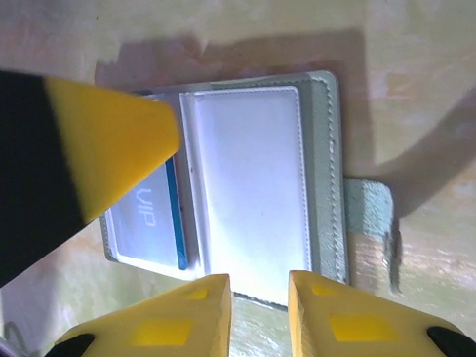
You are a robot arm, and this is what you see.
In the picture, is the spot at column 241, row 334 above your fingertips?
No.

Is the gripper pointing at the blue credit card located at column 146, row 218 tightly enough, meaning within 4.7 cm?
no

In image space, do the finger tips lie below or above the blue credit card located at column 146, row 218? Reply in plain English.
In the picture, the finger tips are below the blue credit card located at column 146, row 218.

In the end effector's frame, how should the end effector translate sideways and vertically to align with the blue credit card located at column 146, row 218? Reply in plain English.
The gripper should go 5.8 cm left and 5.0 cm down.

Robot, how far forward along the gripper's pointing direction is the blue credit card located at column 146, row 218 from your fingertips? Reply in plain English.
It's 9.8 cm.

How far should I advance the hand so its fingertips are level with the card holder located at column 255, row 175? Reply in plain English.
That'd be 7.2 cm.

